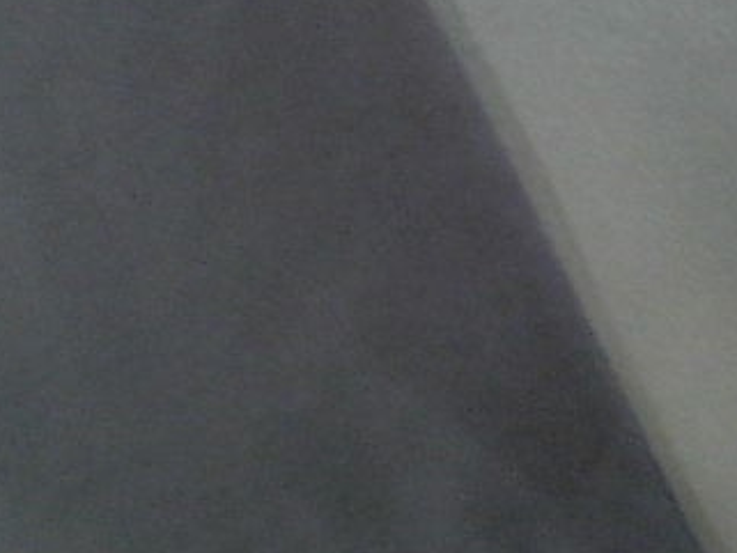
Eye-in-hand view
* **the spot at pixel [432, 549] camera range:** 17.9 centimeters.
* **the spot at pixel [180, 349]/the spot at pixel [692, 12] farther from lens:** The spot at pixel [180, 349].
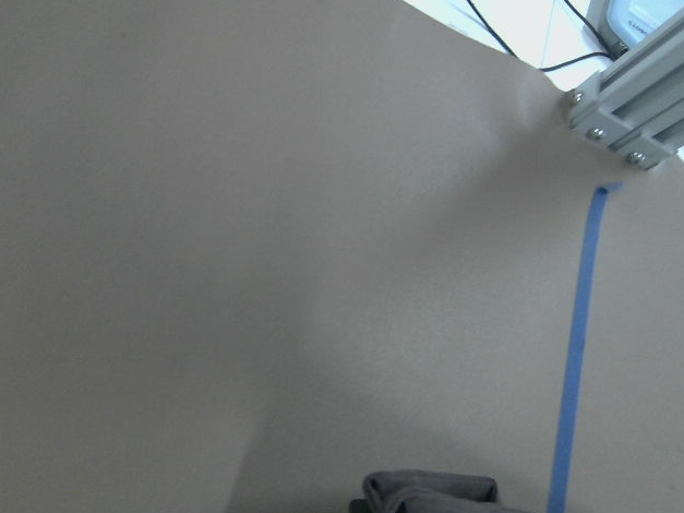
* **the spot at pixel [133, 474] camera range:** 19.0 centimeters.
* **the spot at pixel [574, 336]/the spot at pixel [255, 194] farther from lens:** The spot at pixel [574, 336].
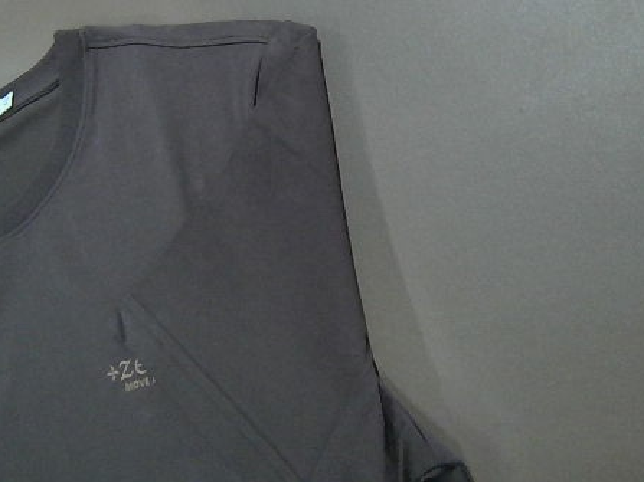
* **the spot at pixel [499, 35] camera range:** 30.3 centimeters.
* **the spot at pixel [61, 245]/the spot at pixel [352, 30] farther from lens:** The spot at pixel [61, 245].
